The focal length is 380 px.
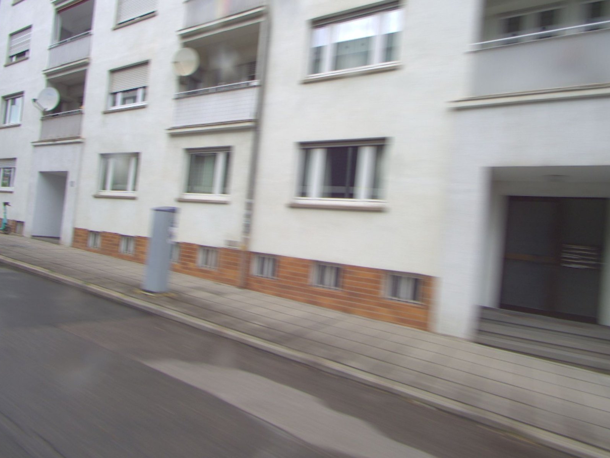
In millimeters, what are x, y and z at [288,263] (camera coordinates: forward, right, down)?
(8511, -396, 750)

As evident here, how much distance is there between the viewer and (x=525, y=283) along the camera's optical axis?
7.28 metres

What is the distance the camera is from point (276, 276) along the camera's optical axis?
28.2ft

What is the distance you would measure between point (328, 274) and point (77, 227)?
9.88 meters

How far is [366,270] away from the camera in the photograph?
7.53 m

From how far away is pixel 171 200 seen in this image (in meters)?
10.7

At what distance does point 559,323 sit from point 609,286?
3.52 ft

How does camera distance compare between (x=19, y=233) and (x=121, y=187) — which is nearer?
(x=121, y=187)

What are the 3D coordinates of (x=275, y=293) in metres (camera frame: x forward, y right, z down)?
(8.58, -0.70, 1.42)

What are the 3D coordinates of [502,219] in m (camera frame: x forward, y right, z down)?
(7.48, 3.89, -0.18)

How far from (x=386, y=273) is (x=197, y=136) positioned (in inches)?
250

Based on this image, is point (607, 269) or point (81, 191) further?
point (81, 191)

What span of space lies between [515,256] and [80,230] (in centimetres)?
1313

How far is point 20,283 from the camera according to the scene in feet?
24.3

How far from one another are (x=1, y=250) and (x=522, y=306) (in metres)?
13.7

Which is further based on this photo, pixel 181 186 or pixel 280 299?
pixel 181 186

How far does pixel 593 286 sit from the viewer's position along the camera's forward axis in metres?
6.78

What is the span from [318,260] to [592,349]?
4881 mm

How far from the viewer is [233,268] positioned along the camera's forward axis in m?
9.29

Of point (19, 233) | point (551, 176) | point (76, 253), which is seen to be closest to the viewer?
point (551, 176)

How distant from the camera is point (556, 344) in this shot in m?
6.03

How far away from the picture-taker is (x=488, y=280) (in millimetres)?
7413

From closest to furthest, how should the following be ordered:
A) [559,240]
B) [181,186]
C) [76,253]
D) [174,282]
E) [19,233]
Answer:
[559,240]
[174,282]
[181,186]
[76,253]
[19,233]
